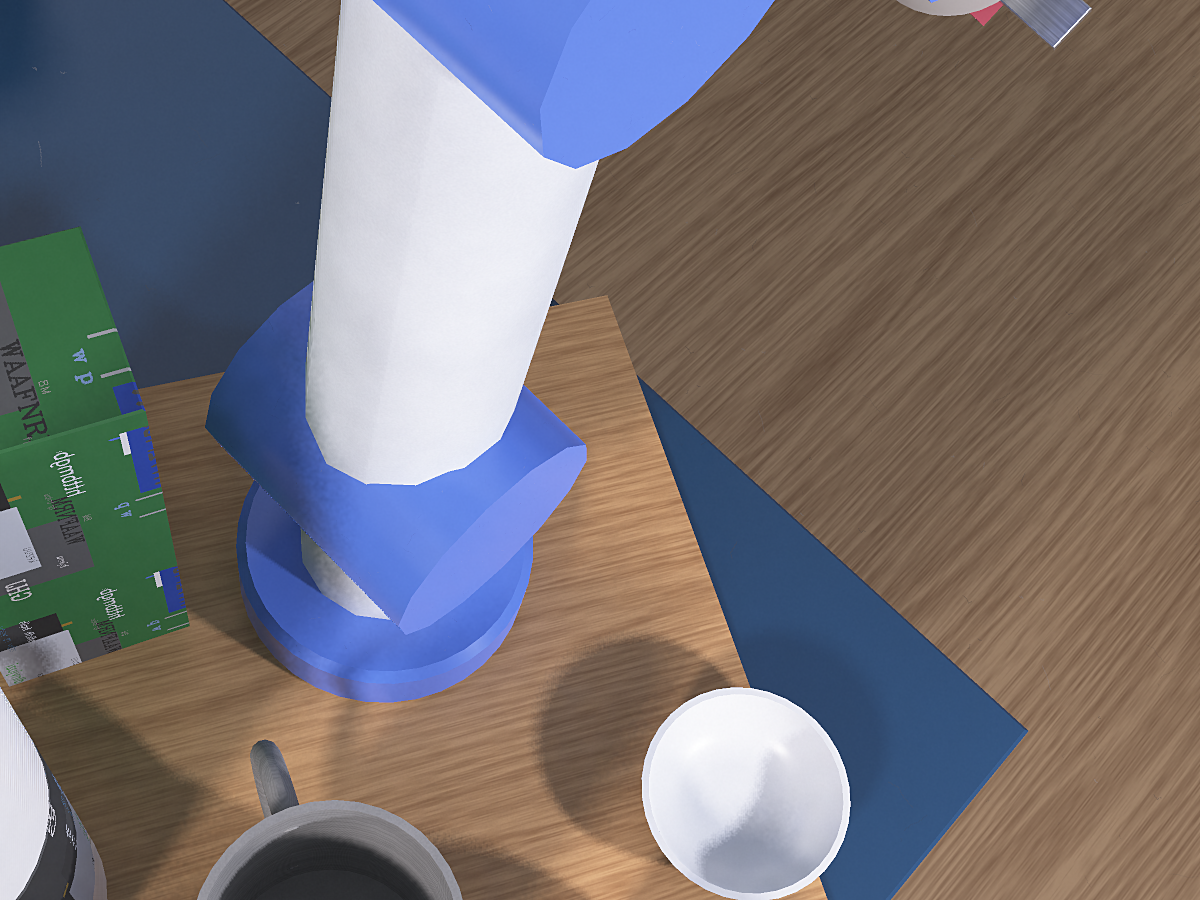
<question>Taking depth into account, what's the distance between the bowl at 745,794 and the mug at 325,849? Reply in plain English.</question>
<answer>About 18.2 centimetres, straight-line.</answer>
<question>Depth order question: does the bowl at 745,794 come after the point at 496,269 going away from the camera? (yes/no)</question>
<answer>yes</answer>
<question>please estimate depth for the point at 811,623
Reply in plain English.</question>
<answer>Approximately 71.7 centimetres.</answer>
